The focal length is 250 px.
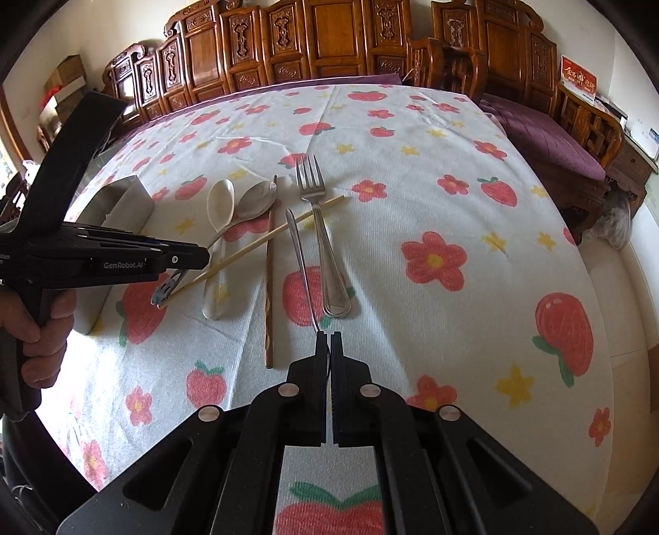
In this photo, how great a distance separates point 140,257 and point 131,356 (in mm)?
131

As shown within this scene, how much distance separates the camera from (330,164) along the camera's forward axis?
275 mm

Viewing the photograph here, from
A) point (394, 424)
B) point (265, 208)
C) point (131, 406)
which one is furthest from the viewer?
point (265, 208)

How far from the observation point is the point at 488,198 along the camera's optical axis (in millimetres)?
224

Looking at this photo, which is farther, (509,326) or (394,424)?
(509,326)

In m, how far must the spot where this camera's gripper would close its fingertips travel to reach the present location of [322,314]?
0.048

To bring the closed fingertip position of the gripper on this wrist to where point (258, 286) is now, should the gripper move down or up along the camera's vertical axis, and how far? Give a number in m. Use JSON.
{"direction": "up", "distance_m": 0.030}

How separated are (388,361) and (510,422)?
0.332ft

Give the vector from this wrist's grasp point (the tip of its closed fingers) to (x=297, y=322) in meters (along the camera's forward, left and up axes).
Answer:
(0.045, 0.022, 0.005)

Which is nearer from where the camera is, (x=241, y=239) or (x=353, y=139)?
(x=241, y=239)

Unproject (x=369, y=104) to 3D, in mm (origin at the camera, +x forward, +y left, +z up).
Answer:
(385, -76, 319)

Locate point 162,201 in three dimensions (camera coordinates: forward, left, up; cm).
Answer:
(28.7, 22.9, 10.5)

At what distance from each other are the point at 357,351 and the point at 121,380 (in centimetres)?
20.7

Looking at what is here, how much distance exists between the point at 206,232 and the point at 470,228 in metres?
0.258

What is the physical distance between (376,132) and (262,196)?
19.9 centimetres

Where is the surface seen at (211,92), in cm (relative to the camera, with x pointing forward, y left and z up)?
(101.3, 64.2, 102.1)

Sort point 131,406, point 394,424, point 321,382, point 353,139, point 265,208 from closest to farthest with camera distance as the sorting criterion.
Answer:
point 394,424
point 321,382
point 131,406
point 265,208
point 353,139

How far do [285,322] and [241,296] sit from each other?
0.044 metres

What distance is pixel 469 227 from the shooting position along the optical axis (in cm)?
20.5

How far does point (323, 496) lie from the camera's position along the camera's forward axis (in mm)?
109

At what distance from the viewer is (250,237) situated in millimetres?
224

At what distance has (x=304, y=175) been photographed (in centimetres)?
26.7

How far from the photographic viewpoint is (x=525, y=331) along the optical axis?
5.79 inches

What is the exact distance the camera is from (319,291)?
18.6 centimetres

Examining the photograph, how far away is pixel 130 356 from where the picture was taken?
0.168 meters

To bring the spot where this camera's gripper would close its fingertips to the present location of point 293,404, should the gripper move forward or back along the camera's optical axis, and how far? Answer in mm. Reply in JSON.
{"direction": "back", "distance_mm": 55}

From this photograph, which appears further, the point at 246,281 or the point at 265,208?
the point at 265,208
